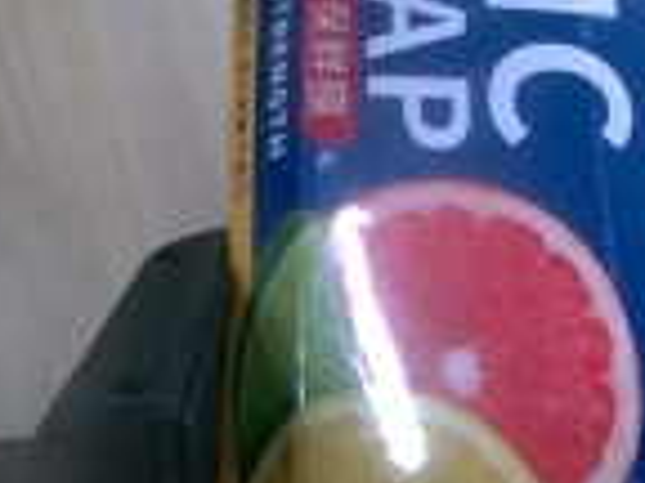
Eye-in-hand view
distance from camera to the spot at (597,306)? Report lengths in mm. Use a full sentence. -> The distance from the camera to the spot at (597,306) comes out to 74 millimeters.
What's the spatial distance between the spot at (597,306) and the spot at (445,297)? Report lengths in mm. Use a full sentence. -> The spot at (597,306) and the spot at (445,297) sit about 12 millimeters from each other.
How much distance lies between the spot at (360,190) and the spot at (235,471), point to point? Report lengths in mm. Use a full sentence. -> The spot at (235,471) lies at a distance from the spot at (360,190) of about 24 millimeters.
How far do you reckon the spot at (432,252) is from the spot at (584,368)? Report lengths in mm. Use a full sentence. -> A straight line from the spot at (432,252) to the spot at (584,368) would be 14 millimeters long.
Depth of the spot at (432,252) from the viewer? Report lengths in mm. Use a full sentence. -> The scene depth at the spot at (432,252) is 74 millimeters.
farther from camera: the spot at (360,190) or the spot at (87,11)? Use a full sentence. -> Between the spot at (360,190) and the spot at (87,11), the more distant from the lens is the spot at (87,11).
Estimate the camera's range to the spot at (445,297). Report lengths in mm. Use a full sentence. -> In this image, the depth of the spot at (445,297) is roughly 73 millimeters.
